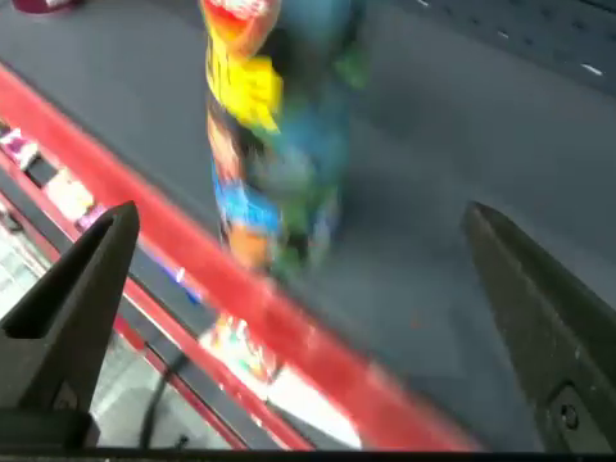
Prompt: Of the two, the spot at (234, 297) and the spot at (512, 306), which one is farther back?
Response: spot at (234, 297)

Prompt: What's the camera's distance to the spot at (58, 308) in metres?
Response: 0.081

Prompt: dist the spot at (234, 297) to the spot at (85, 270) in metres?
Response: 0.158

